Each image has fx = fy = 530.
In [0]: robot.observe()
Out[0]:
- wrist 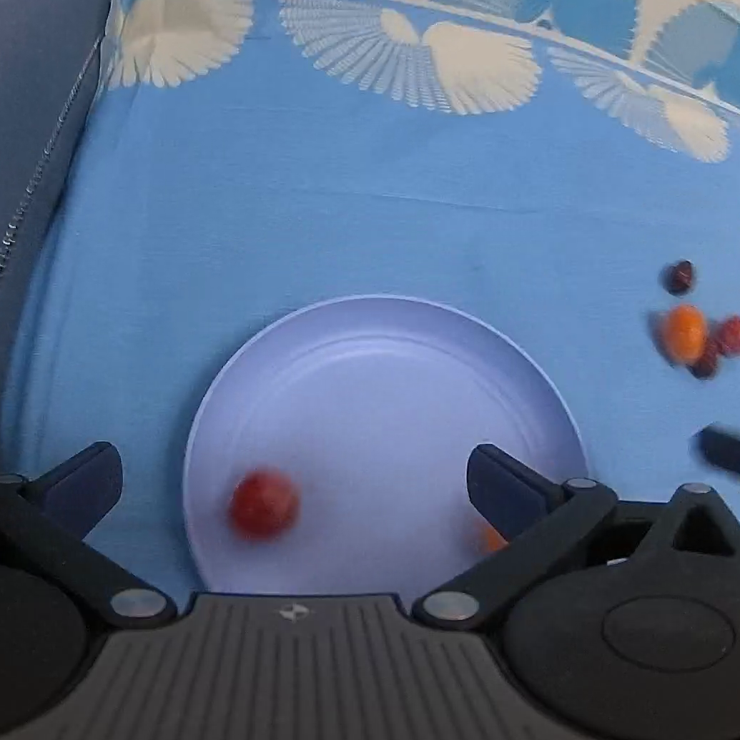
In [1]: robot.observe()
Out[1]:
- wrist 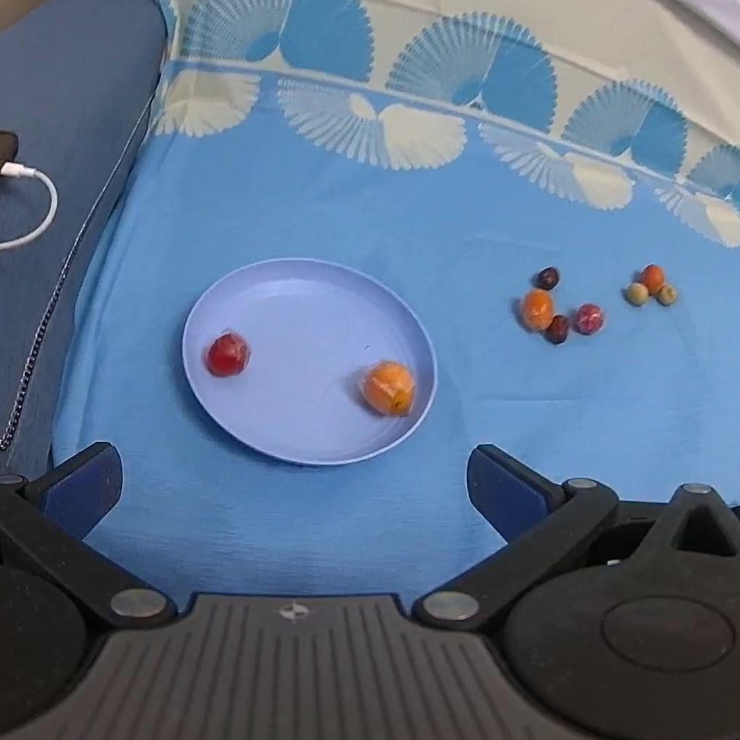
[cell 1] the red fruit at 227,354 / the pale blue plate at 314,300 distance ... 10.6 centimeters
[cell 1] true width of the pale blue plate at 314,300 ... 19.9 centimeters
